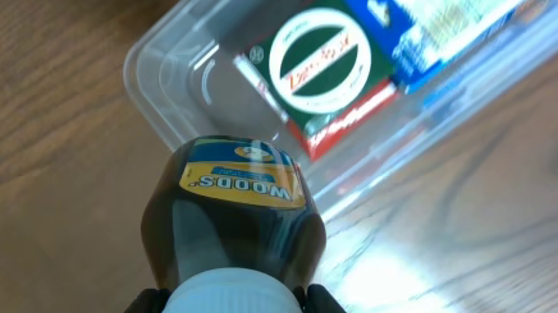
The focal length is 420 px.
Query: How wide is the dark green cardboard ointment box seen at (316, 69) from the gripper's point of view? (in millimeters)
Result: 67 millimeters
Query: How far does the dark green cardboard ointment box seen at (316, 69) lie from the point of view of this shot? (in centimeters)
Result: 24.0 centimeters
